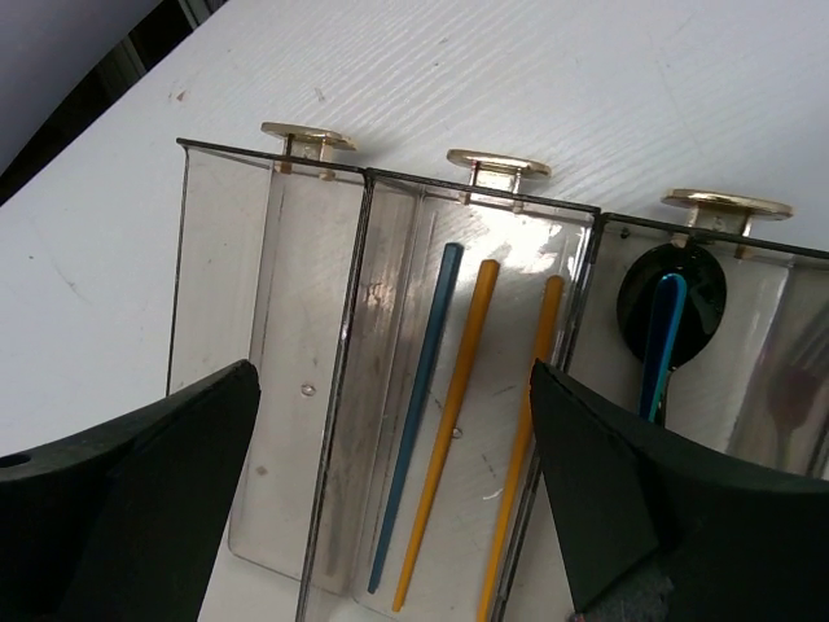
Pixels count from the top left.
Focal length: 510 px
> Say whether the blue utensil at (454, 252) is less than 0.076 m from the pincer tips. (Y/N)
N
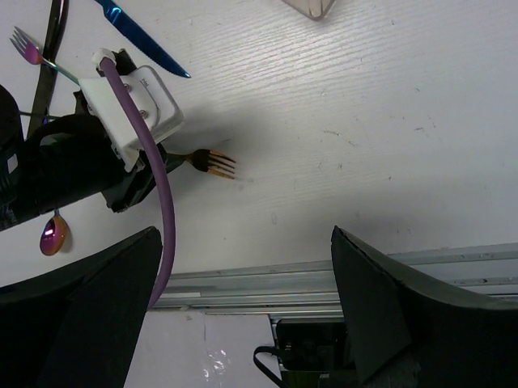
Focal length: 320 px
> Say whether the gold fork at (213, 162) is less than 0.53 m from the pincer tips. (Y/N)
Y
